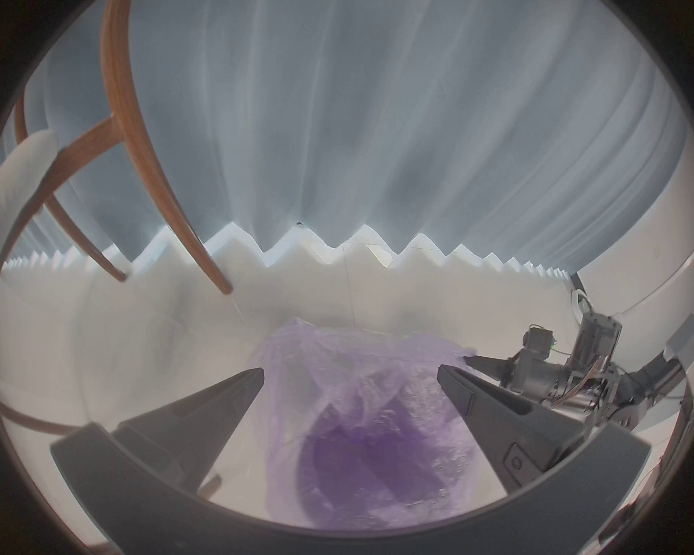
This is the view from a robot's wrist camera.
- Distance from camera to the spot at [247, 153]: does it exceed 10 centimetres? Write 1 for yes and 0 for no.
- 1
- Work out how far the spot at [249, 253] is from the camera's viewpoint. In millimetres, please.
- Approx. 470 millimetres.
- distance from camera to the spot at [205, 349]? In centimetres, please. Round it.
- Approx. 33 centimetres.
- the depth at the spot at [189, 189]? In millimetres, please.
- Approx. 306 millimetres.
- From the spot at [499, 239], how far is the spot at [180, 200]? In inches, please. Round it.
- Approx. 39 inches.
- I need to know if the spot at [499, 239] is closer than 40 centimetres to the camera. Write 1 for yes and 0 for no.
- 0
